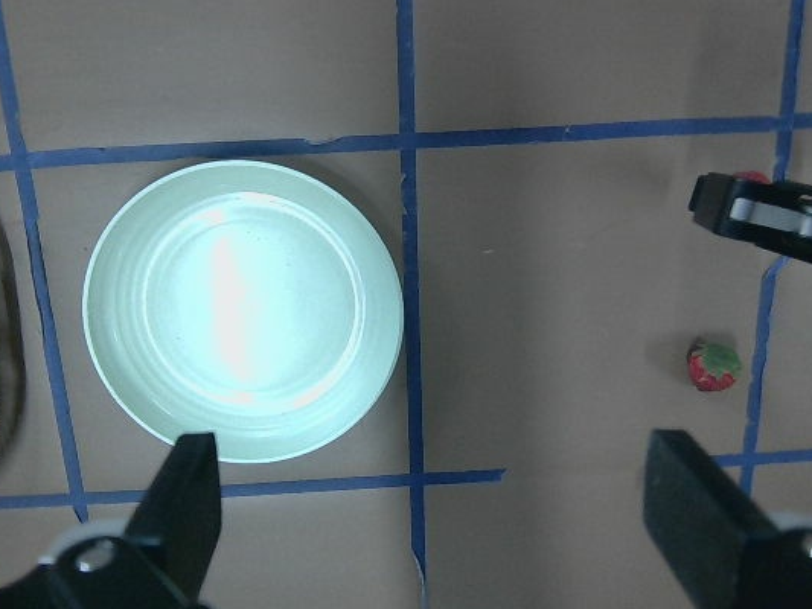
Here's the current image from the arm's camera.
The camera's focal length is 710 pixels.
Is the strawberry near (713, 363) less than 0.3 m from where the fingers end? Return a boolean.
false

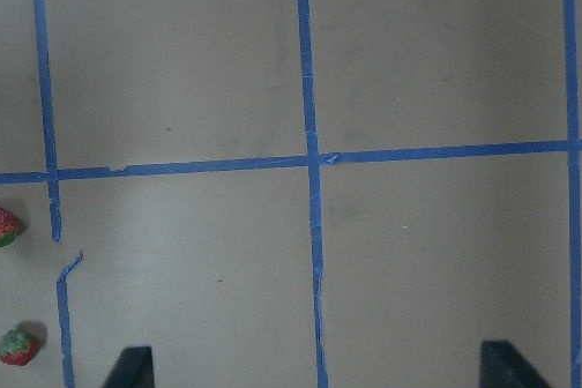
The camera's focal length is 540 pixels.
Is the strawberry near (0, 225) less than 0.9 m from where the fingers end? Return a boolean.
true

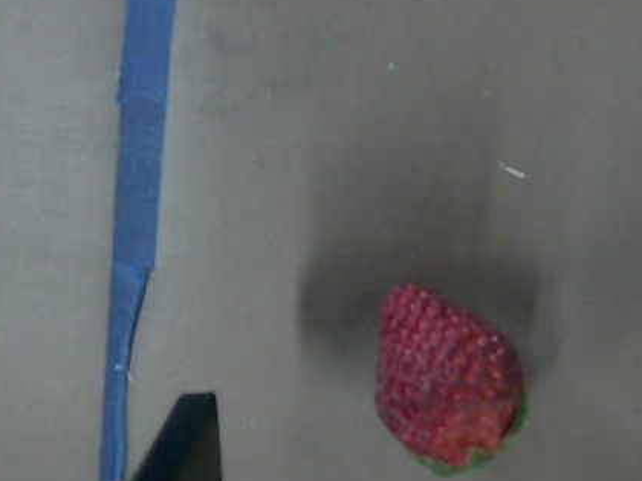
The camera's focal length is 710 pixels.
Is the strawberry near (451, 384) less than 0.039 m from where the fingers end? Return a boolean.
true

